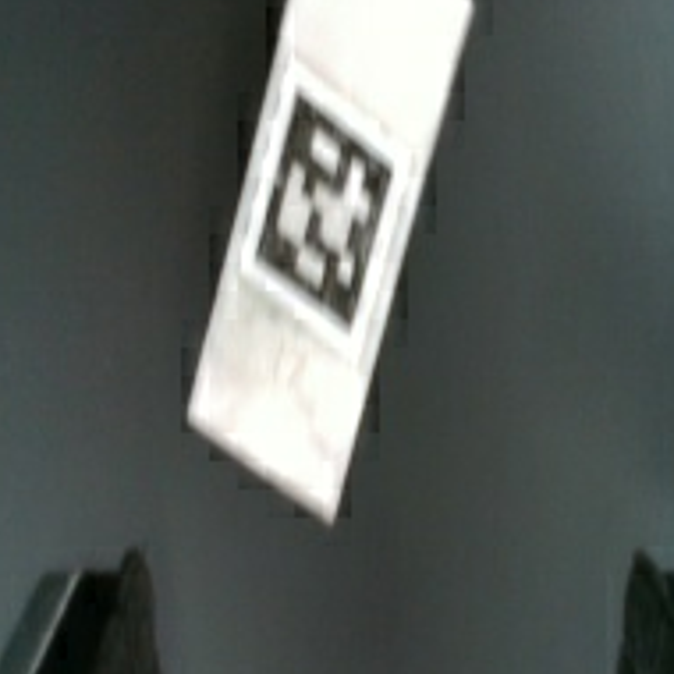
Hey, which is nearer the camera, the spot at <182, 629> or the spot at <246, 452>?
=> spot at <246, 452>
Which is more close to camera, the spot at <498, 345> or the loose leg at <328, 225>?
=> loose leg at <328, 225>
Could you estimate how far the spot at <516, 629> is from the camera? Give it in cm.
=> 14.6
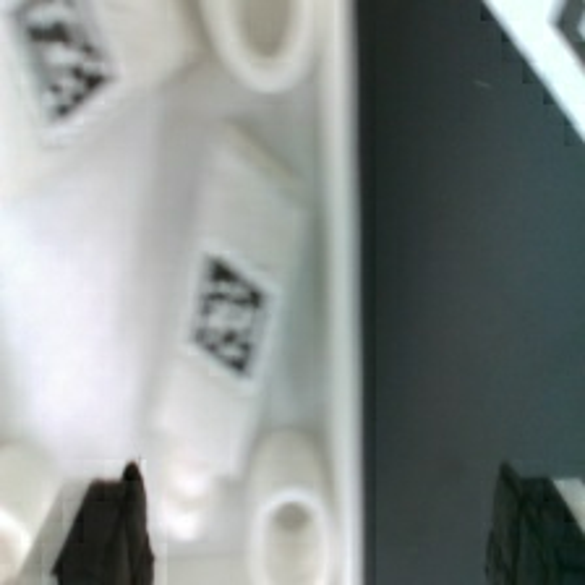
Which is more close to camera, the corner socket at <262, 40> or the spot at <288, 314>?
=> corner socket at <262, 40>
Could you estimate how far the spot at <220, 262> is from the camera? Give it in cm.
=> 15.7
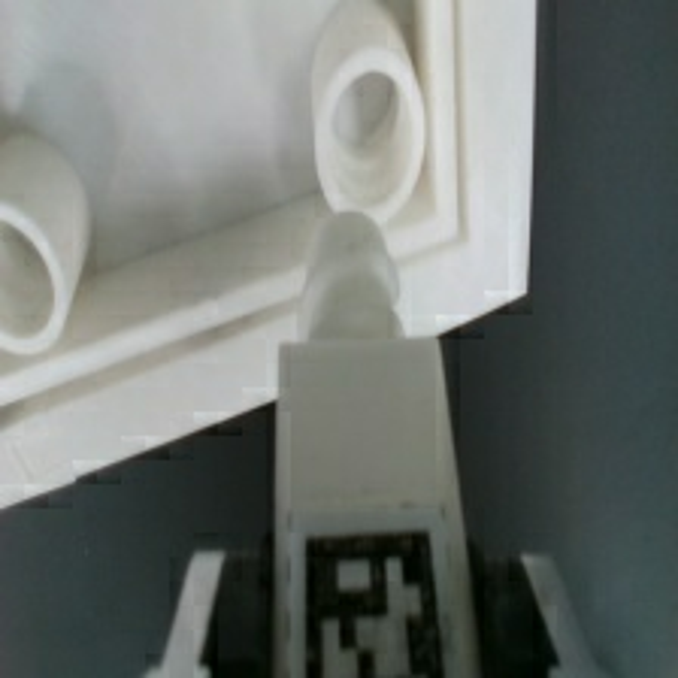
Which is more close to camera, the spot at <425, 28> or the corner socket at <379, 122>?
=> spot at <425, 28>
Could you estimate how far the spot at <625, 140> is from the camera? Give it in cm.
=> 19.1
